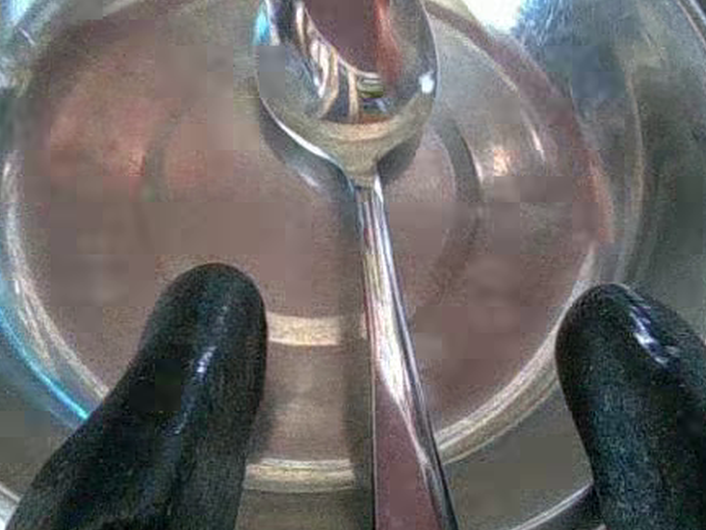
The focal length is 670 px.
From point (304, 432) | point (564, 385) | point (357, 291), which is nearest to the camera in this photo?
point (564, 385)

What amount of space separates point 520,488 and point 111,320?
0.275ft

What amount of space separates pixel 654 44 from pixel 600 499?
109mm

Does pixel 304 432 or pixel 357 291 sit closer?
pixel 304 432

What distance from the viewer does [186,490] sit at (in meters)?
0.064

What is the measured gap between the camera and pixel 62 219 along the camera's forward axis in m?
0.140

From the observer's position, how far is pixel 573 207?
15.8cm

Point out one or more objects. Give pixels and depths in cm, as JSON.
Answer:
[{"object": "steel spoon", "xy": [366, 217], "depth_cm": 14.2}]

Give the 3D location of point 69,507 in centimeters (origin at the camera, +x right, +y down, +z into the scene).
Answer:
(-2.6, 2.3, 6.1)

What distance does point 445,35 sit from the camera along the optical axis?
17.4 centimetres

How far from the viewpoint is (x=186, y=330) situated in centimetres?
8.4

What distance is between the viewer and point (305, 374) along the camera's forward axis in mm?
130

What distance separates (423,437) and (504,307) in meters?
0.059

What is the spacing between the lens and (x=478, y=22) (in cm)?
17.3

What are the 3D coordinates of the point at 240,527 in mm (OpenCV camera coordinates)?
(-17, 41, 100)

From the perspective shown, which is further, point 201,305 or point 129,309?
point 129,309

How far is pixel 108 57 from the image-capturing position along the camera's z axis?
157 millimetres

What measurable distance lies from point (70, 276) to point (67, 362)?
0.019 m
